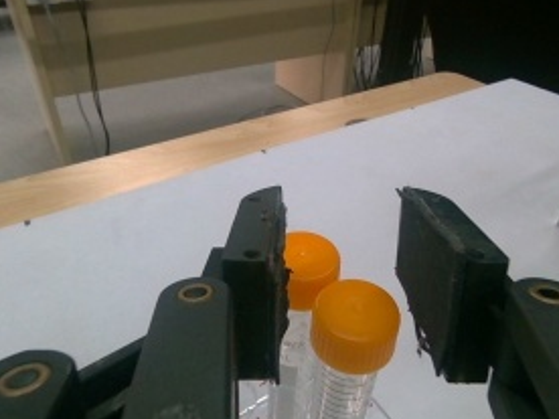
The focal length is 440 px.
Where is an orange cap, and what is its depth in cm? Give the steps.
Location: (355, 314)
Edge pixels: (344, 370), (364, 281)
Size in the image = √((364 − 344)² + (370 − 281)²) = 91 px
Actual size ≈ 2.2 cm
Depth = focal length × actual size ÷ size in the image = 440 × 2.2 ÷ 91 = 10.6 cm
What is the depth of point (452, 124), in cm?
47.6
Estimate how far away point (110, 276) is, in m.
0.275
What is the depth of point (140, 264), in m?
0.285
